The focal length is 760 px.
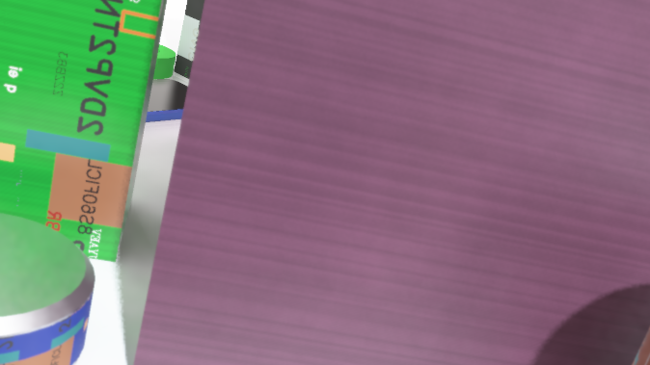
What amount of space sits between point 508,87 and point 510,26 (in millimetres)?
20

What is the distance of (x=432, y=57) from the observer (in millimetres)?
246

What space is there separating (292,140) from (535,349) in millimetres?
127

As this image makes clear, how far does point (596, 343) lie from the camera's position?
0.962 feet

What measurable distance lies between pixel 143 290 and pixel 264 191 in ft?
0.388

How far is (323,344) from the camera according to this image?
0.283 metres

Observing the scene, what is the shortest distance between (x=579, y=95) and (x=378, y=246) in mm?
85

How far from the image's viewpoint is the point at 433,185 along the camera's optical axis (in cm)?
26.3

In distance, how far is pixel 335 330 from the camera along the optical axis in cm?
28.1

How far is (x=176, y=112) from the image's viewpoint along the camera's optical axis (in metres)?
0.577

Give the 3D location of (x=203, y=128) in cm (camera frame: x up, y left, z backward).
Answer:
(1.8, 4.0, -24.8)

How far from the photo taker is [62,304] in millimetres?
262

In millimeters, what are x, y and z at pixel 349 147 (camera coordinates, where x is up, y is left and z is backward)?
(12, -8, -255)

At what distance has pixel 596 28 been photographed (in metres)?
0.247

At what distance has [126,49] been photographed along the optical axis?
12.82 inches

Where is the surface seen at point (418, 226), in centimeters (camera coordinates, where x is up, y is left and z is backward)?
(-1.6, -3.3, -26.8)
